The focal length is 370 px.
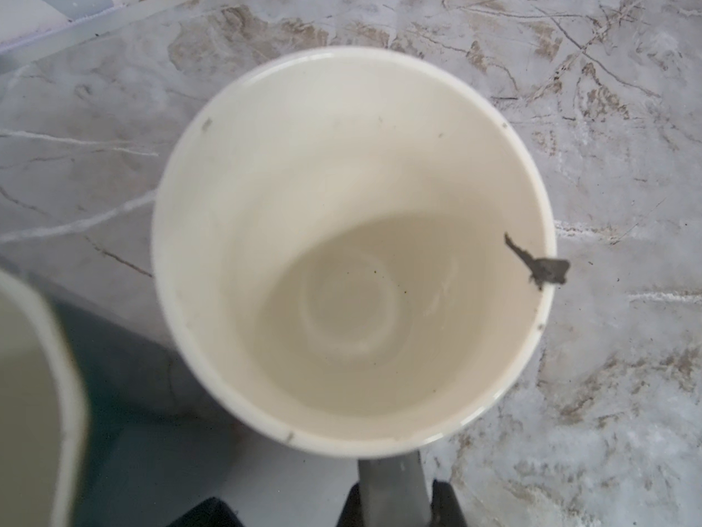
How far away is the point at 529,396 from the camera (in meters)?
0.164

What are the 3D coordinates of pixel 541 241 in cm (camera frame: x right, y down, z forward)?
(4.0, -0.4, 7.4)

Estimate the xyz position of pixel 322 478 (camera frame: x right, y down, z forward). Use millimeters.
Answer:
(-11, 85, 156)

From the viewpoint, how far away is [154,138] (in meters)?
0.215

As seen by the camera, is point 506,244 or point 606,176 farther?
point 606,176

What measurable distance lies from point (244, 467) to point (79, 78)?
0.206m

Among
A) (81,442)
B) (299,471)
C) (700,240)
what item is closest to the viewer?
(81,442)

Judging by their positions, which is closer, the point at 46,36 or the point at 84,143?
the point at 84,143

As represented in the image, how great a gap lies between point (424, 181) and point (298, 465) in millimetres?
122

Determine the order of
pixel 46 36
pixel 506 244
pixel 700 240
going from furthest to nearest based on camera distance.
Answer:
pixel 46 36, pixel 700 240, pixel 506 244

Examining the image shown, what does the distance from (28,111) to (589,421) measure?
0.312 metres

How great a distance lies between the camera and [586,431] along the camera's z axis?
0.517 ft

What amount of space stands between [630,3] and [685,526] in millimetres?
308

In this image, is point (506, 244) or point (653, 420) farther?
point (653, 420)

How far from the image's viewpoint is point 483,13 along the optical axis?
248mm

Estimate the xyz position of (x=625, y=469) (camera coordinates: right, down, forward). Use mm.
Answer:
(128, 89, 151)

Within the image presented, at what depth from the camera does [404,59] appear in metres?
0.085

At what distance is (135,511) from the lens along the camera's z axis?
74 millimetres

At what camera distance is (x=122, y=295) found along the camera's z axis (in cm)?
18.6

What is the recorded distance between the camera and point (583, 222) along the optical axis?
19.5 centimetres

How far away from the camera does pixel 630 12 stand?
249 millimetres

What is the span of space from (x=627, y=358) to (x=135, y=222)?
0.250 m

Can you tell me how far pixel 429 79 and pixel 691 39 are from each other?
0.292 m
